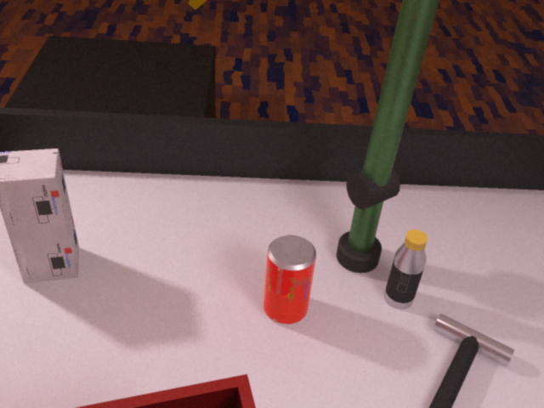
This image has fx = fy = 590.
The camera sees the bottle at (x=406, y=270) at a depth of 0.833 m.
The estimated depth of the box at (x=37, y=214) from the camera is 0.807 m.
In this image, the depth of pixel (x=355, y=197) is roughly 0.859 m.
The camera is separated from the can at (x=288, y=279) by 0.787 m.
